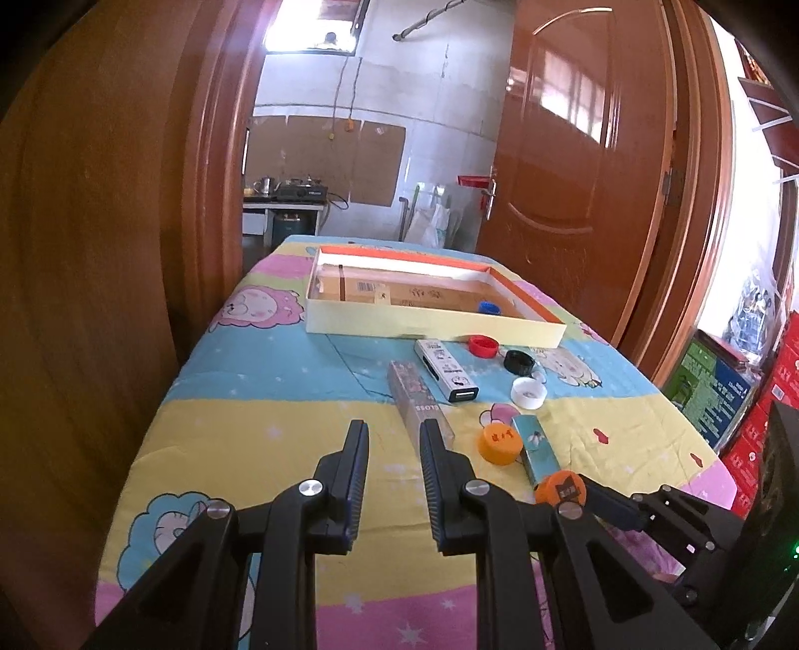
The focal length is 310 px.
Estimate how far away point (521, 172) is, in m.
0.95
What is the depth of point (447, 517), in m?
0.07
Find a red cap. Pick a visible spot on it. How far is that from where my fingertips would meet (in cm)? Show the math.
Where the fingertips would meet: at (396, 429), depth ≈ 13.1 cm
Red cap: at (481, 346), depth ≈ 31.0 cm
Ahead = object depth - fingertip depth = 31.0 - 13.1 = 17.9 cm
Right of the fingertips ≈ 8.8 cm
Down from the fingertips ≈ -3.8 cm
Total distance = √(ahead² + right² + down²) = √(17.9² + 8.8² + (-3.8)²) = 20.3 cm
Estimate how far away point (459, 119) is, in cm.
188.4
